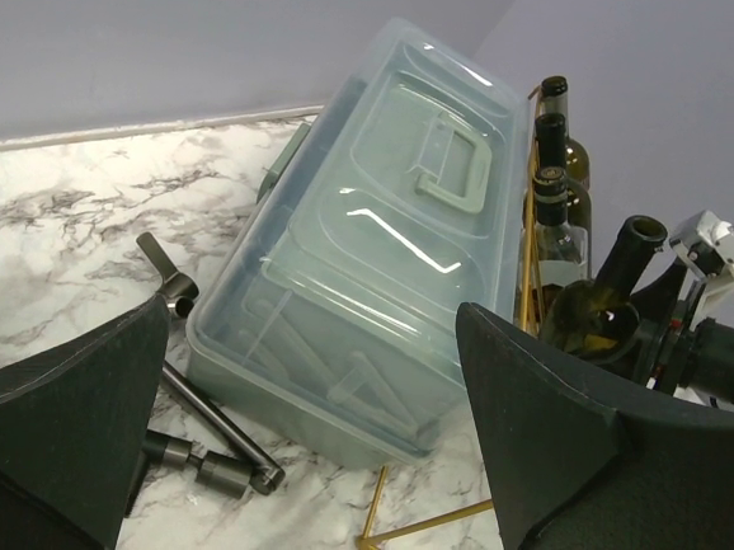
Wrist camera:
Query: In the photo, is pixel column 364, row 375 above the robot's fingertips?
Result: no
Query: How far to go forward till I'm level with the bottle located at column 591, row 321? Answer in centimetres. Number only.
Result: 13.0
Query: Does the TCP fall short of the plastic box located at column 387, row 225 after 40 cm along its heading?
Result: no
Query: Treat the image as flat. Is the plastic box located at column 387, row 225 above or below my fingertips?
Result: above
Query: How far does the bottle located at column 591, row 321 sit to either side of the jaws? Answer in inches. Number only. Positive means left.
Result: -8.4
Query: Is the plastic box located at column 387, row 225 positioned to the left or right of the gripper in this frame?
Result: right
